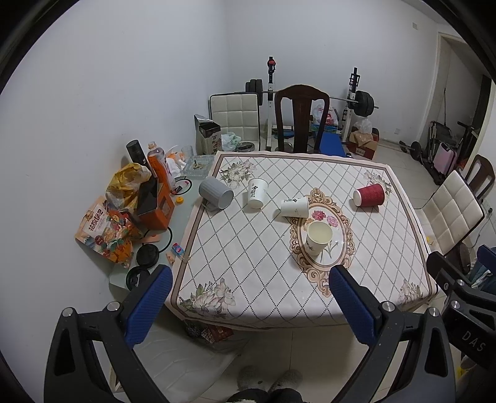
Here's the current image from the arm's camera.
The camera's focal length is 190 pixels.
The white paper cup @ (294,207), compared to the grey mug, appears on the right side in the image.
To reach the cream cup @ (318,237), the grey mug would have to move horizontally in the image, toward the right.
To be horizontally centred in the photo, the red paper cup @ (369,195) would need to move left.
Which way the orange box @ (157,204) moves to reach the red paper cup @ (369,195), left or right in the image: right.
